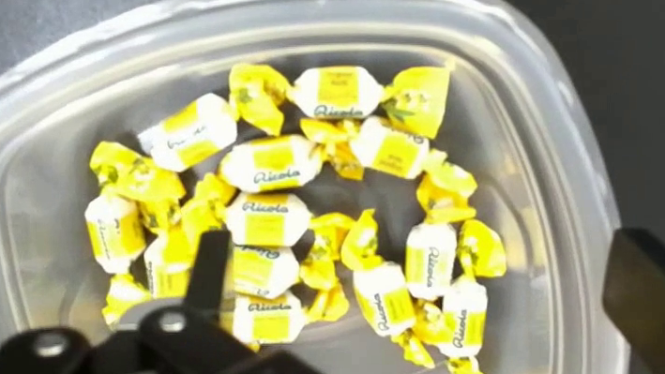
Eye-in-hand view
The distance separating the surface at (x=604, y=10) and the surface at (x=342, y=261) is roughly 102 mm.
The distance between the lens and the surface at (x=415, y=141) is 193 mm.
The depth at the surface at (x=342, y=261) is 207 mm.
Relative to the camera, the surface at (x=489, y=14) sits at a depth of 195 mm.
The camera is separated from the surface at (x=259, y=128) by 196 mm.
